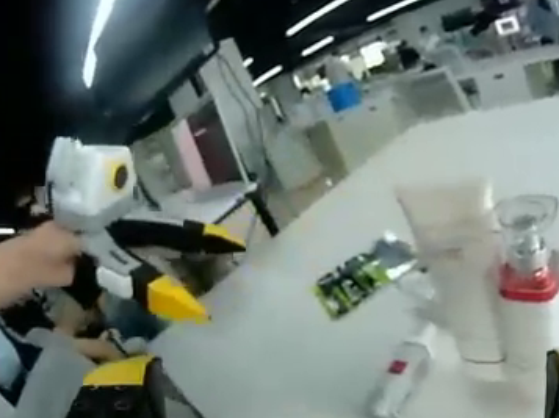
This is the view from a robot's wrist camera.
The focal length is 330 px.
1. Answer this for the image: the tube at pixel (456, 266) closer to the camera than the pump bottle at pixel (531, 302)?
Nope.
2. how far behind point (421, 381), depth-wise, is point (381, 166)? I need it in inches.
About 26.3 inches.
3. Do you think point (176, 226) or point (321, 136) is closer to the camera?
Point (176, 226).
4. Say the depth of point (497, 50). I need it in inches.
About 123.3 inches.
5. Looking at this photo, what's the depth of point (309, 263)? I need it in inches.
About 23.5 inches.
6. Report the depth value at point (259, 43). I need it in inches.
About 209.3 inches.
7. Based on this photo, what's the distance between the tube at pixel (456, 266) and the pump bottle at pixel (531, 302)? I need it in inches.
About 2.2 inches.
